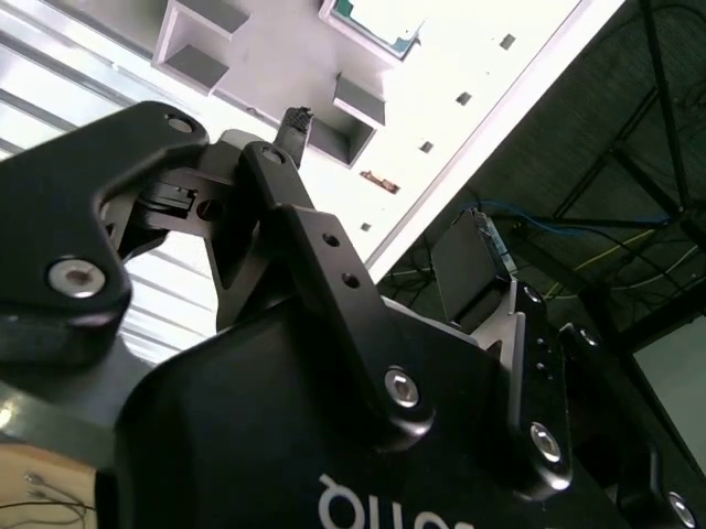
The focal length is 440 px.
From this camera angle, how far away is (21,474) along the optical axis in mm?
907

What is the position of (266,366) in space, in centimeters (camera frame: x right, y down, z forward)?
(-1.3, 1.7, 7.0)

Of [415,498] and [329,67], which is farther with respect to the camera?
[329,67]

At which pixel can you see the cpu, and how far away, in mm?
[375,21], 236 mm

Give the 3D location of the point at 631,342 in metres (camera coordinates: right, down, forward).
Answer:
(0.744, 0.210, 1.147)

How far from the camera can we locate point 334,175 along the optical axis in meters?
0.32

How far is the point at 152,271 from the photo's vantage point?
38.6cm

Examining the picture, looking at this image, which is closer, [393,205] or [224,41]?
[224,41]

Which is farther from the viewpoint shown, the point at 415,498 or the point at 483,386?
the point at 483,386

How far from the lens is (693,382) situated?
102.9 cm

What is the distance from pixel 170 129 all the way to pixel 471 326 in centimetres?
9.7

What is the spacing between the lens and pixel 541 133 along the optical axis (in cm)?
111.7

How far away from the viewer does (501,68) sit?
26.8 cm

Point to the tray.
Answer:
[264, 56]

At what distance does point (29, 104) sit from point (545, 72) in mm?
339

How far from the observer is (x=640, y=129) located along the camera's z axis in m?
1.08

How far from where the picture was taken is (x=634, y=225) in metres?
0.97

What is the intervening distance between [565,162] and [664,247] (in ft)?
1.52

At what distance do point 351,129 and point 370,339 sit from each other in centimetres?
23.9
